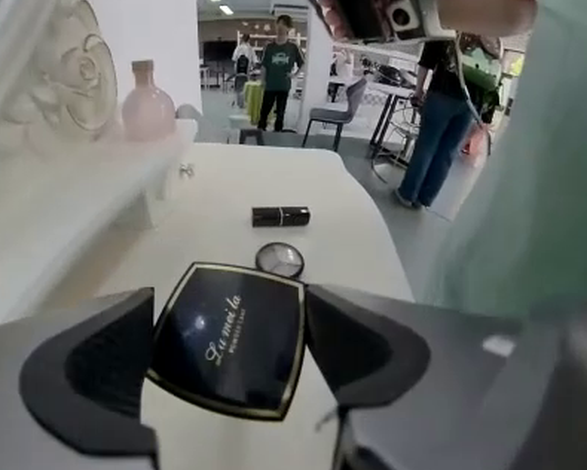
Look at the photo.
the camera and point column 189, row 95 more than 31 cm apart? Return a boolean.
true
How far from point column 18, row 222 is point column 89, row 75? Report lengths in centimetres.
Looks like 19.6 cm.
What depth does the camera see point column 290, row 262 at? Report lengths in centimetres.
Roughly 23.5 cm.
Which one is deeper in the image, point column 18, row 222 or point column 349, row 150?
Point column 349, row 150 lies farther out.
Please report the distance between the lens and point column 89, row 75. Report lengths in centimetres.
Around 14.7 cm.
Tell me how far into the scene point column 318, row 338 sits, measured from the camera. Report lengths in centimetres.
I'd say 10.0 cm.
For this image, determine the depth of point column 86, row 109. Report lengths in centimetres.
Around 16.9 cm.
